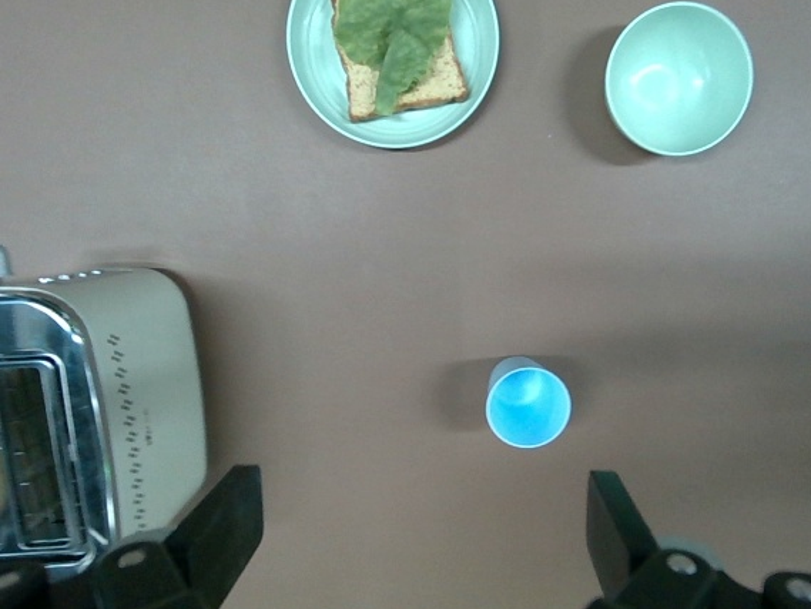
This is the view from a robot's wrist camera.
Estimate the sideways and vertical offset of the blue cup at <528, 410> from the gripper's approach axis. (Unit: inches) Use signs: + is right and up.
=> 3.1, -3.8
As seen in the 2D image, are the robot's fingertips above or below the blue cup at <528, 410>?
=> below
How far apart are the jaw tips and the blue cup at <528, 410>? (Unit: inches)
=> 16.6
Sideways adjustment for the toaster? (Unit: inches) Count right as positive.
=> -10.0
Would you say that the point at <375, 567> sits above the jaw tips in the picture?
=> no
